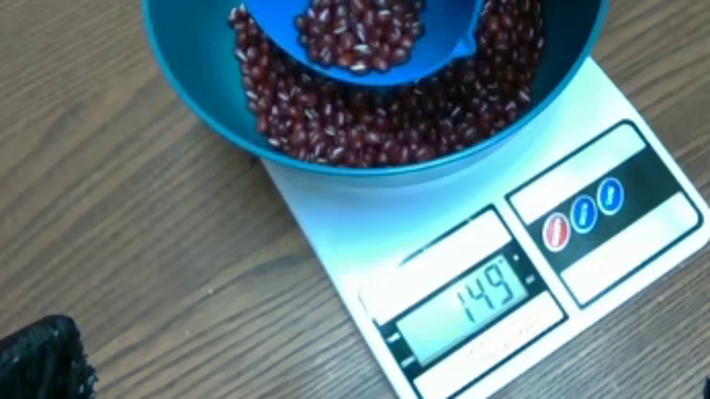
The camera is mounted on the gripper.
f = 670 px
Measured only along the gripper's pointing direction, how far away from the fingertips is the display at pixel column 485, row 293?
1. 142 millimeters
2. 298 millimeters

1. 142 millimeters

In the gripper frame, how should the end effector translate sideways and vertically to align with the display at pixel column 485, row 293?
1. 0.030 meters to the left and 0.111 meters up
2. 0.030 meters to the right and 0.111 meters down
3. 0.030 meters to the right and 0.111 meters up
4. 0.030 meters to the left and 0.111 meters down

2. 0.030 meters to the right and 0.111 meters down

